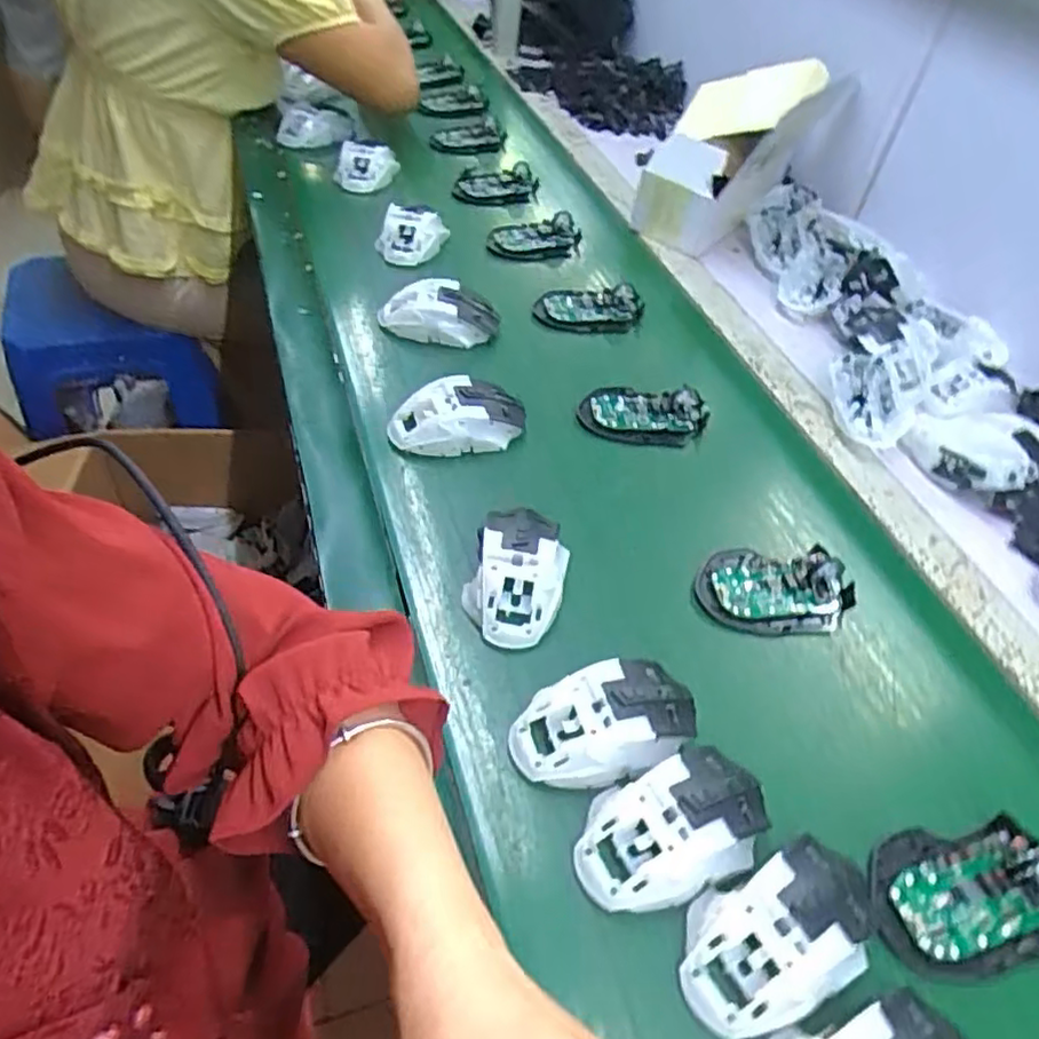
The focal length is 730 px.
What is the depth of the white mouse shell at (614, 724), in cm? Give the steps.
Edges: (516, 768), (683, 685)
True span: about 11.3 cm
Span in the image = sqrt((683 - 516)^2 + (768 - 685)^2) = 186 px
Distance = focal length * true span / span in the image = 730 * 11.3 / 186 = 44.3 cm
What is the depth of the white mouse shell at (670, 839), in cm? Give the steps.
Edges: (578, 881), (759, 783)
True span: about 11.4 cm
Span in the image = sqrt((759 - 578)^2 + (881 - 783)^2) = 206 px
Distance = focal length * true span / span in the image = 730 * 11.4 / 206 = 40.4 cm
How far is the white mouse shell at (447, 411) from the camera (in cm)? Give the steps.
Edges: (387, 424), (525, 424)
True span: about 11.7 cm
Span in the image = 525 - 387 = 138 px
Distance = focal length * true span / span in the image = 730 * 11.7 / 138 = 61.9 cm
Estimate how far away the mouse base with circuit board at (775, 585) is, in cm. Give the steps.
Edges: (692, 596), (855, 587)
True span: about 12.0 cm
Span in the image = sqrt((855 - 692)^2 + (596 - 587)^2) = 163 px
Distance = focal length * true span / span in the image = 730 * 12.0 / 163 = 53.7 cm
